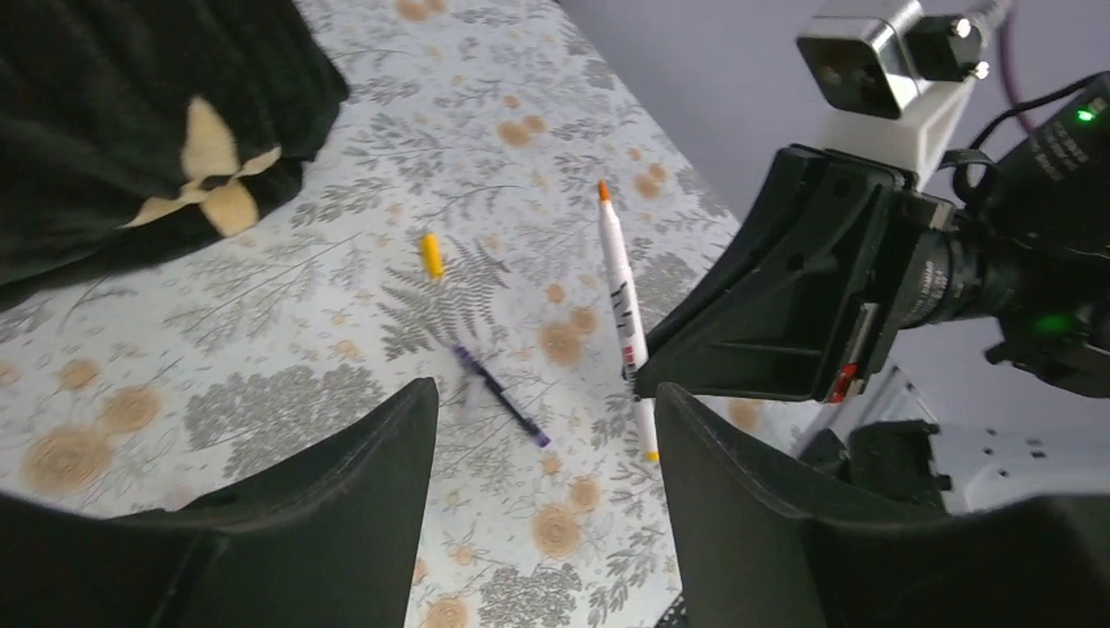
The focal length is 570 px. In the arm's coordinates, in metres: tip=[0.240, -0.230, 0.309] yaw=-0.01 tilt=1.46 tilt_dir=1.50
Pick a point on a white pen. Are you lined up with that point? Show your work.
White pen: pixel (618, 271)
Where the gripper would land if it went straight down: (359, 564)
Offset right in the picture ≈ 0.041 m
Offset up in the picture ≈ 0.071 m
Picture right, in the arm's axes = (cos(yaw), sin(yaw)) = (cos(-0.01), sin(-0.01)) = (1.000, -0.010)
Picture up, in the arm's axes = (-sin(yaw), cos(yaw)) = (0.010, 1.000)
Move = offset right × picture right + offset up × picture up = 0.041 × (1.000, -0.010) + 0.071 × (0.010, 1.000) = (0.042, 0.071) m
Target = tip + move = (0.240, -0.230) + (0.042, 0.071) = (0.282, -0.159) m
Length of the move = √(0.042² + 0.071²) = 0.082 m
Lined up (within 0.02 m)? 0.082 ≥ 0.02, so no
